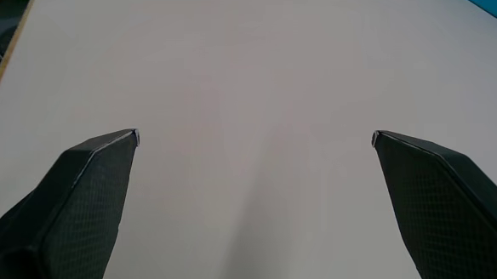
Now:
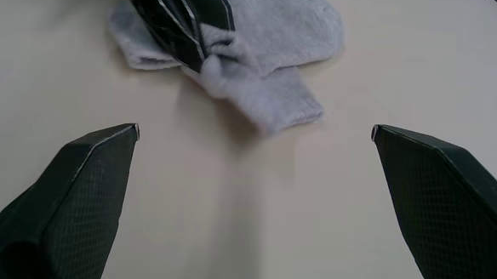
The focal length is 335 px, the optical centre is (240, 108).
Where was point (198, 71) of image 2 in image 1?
moved
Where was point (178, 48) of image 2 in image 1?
moved
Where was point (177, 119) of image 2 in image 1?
[193, 265]
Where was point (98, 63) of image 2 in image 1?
hidden
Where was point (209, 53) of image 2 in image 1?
moved
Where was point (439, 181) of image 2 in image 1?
on the gripper
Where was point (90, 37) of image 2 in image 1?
hidden
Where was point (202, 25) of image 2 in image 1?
moved
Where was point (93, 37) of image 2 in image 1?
hidden
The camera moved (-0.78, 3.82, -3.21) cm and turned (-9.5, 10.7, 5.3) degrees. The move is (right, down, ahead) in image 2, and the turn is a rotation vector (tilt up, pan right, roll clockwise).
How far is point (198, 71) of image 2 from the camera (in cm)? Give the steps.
Match in image 1: it moved, so can't triangulate
Estimated depth ≈ 17.5 cm
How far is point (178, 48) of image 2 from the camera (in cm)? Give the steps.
Match in image 1: it moved, so can't triangulate
Estimated depth ≈ 17.3 cm
